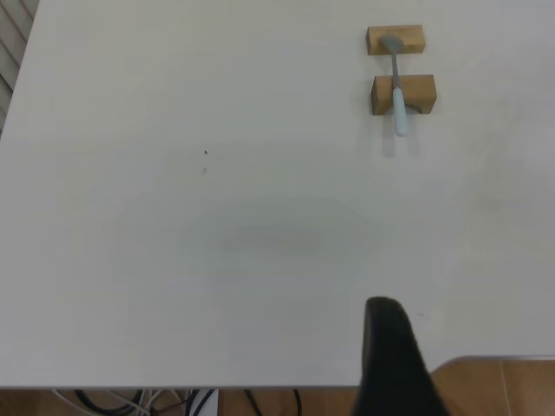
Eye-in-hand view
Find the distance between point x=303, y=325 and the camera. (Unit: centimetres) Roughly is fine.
about 46 centimetres
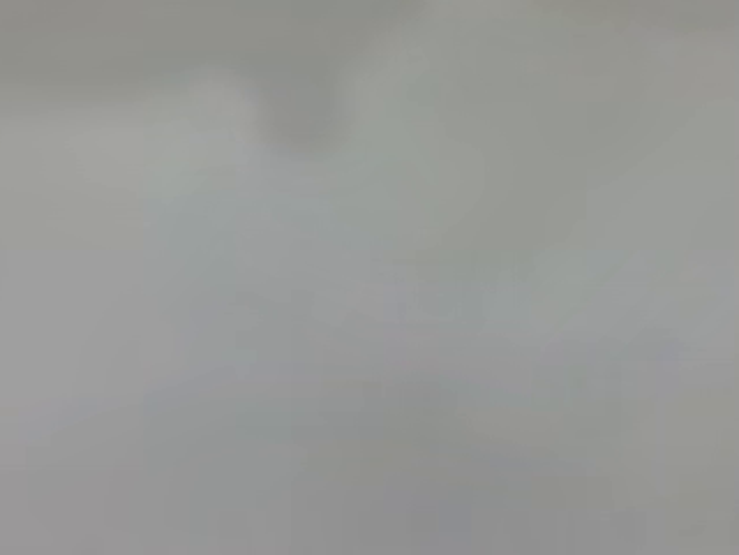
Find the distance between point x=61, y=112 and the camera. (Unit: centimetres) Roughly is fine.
about 25 centimetres
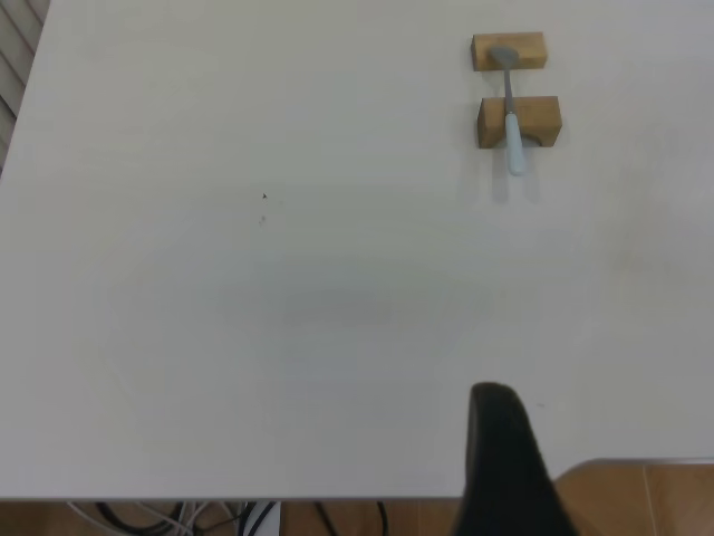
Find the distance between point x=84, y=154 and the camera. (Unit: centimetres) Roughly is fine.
about 57 centimetres
